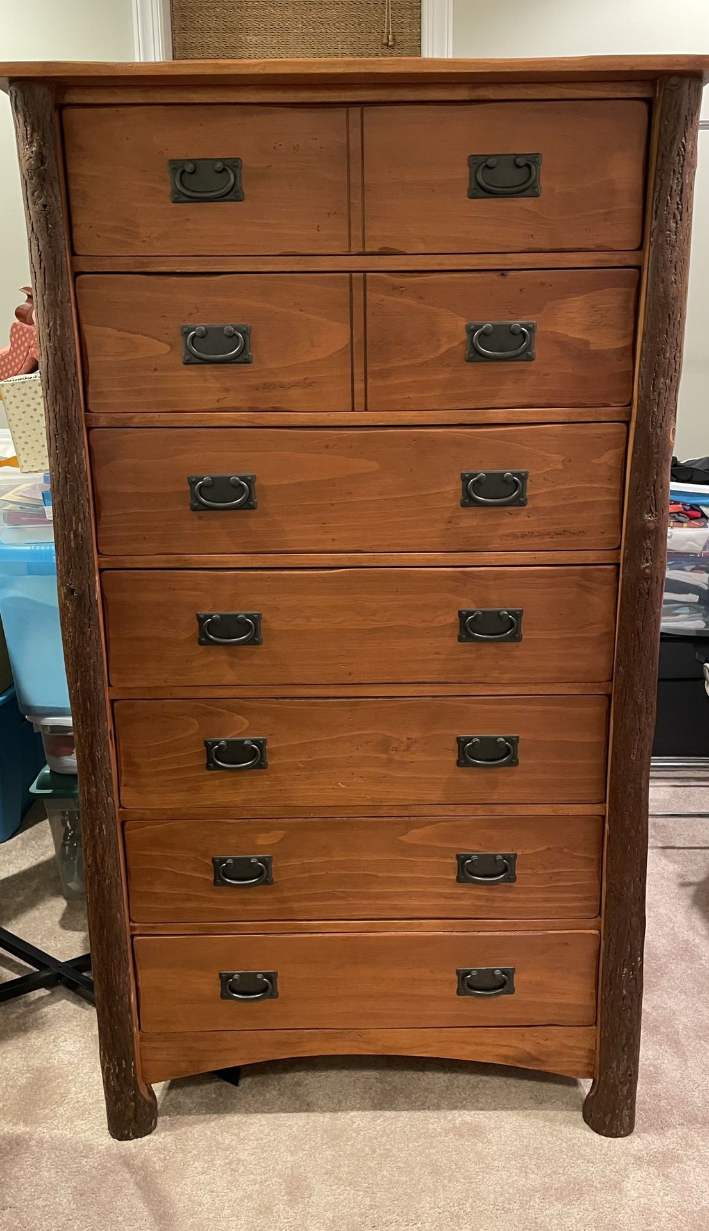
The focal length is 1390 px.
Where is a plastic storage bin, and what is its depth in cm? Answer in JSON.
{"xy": [63, 826], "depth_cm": 268.0}
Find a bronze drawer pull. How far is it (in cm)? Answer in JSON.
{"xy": [505, 175], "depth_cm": 180.0}
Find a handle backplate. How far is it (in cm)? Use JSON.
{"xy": [204, 180], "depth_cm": 180.0}
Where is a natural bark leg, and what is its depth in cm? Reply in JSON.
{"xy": [84, 613], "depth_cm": 193.9}
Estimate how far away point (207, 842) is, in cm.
205.9
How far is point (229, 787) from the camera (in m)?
2.04
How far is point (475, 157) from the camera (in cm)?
179.6
